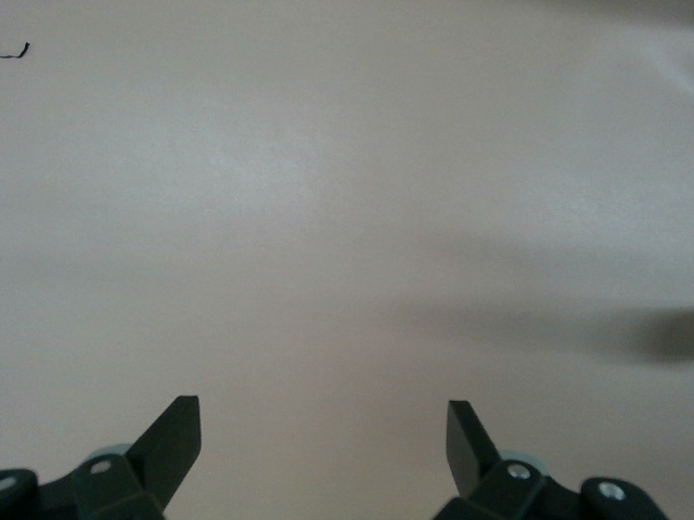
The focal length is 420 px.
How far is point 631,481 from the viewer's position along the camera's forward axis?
23.53 inches

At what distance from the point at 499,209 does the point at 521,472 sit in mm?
494

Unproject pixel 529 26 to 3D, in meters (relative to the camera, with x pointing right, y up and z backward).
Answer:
(0.224, 0.298, -0.521)

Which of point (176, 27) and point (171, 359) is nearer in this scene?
point (176, 27)

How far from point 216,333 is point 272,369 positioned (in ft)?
0.315

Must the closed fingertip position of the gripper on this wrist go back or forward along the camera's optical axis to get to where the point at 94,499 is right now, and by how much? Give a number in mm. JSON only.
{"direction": "back", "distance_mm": 74}

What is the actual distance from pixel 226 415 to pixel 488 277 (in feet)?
1.392

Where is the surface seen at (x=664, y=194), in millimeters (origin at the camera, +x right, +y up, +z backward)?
(409, 92, -542)

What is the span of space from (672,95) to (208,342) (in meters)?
0.694

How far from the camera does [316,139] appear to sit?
1.816 ft

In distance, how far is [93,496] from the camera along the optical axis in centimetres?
9.2

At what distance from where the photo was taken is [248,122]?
55.4 cm

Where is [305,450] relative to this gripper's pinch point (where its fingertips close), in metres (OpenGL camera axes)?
(-0.056, -0.211, -0.452)

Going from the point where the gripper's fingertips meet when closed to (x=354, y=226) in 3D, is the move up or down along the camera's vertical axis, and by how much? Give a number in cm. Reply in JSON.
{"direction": "up", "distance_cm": 11.3}

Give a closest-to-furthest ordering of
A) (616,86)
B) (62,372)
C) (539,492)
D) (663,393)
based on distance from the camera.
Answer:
1. (539,492)
2. (616,86)
3. (663,393)
4. (62,372)

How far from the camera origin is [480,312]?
575 millimetres

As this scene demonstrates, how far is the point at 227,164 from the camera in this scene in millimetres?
563

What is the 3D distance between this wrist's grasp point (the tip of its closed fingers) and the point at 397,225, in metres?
0.423

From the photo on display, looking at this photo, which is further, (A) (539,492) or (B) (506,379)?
(B) (506,379)

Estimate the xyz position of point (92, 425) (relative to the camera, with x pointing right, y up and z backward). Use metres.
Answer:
(-0.388, -0.242, -0.627)

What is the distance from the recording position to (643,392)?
1.903 ft

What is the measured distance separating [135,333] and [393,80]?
0.501 meters

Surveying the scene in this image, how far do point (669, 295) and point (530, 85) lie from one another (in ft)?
1.106

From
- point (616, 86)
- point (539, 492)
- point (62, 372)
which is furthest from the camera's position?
point (62, 372)

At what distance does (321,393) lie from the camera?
603 mm

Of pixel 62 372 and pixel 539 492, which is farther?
pixel 62 372

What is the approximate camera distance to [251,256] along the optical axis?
580 mm
